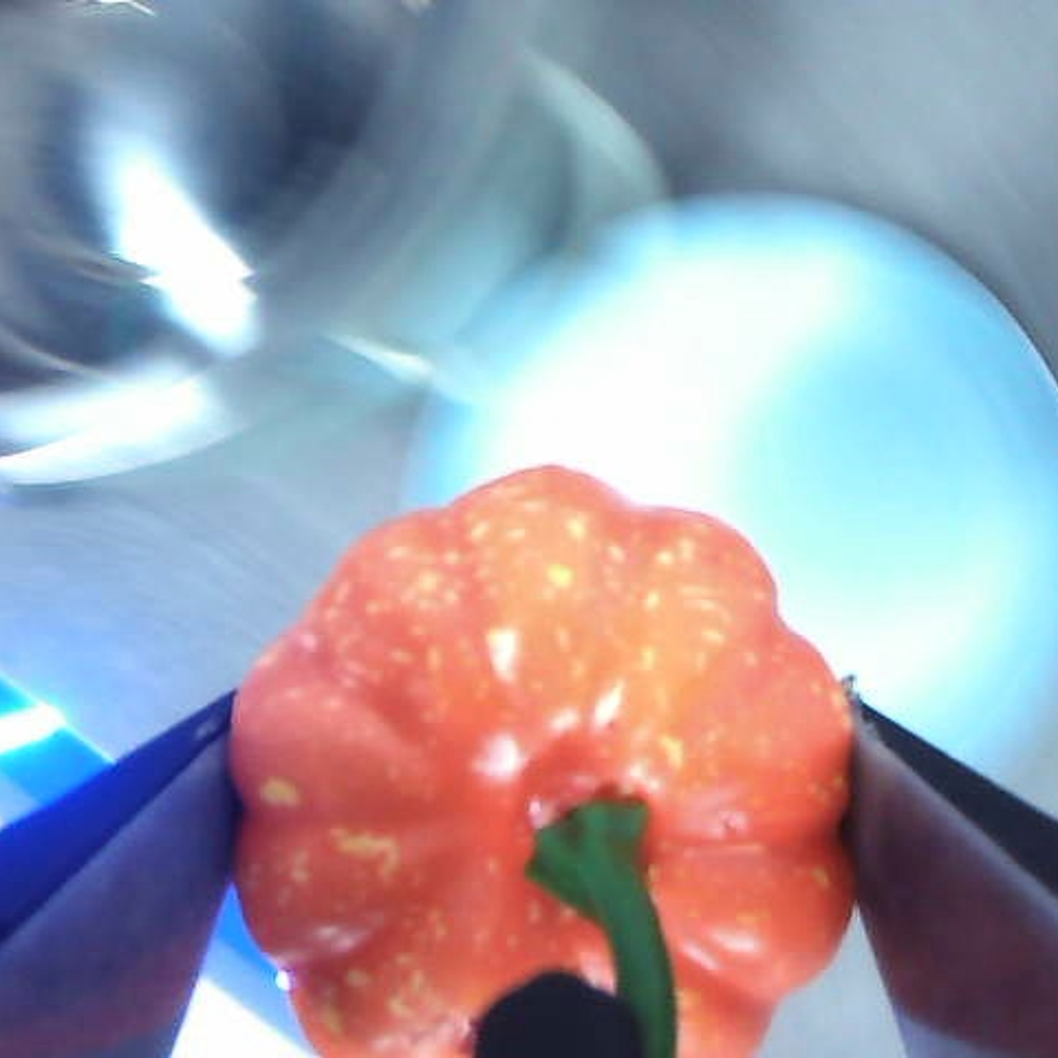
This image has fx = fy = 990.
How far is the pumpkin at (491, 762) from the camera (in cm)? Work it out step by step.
Physical span ≈ 6.9 cm
Edge pixels: (232, 762), (847, 762)
Apparent span = 847 − 232 = 615 px
Distance = focal length × physical span / apparent span = 990 × 6.9 / 615 = 11.1 cm
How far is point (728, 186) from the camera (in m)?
0.32
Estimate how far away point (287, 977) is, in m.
0.11
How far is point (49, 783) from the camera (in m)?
0.35
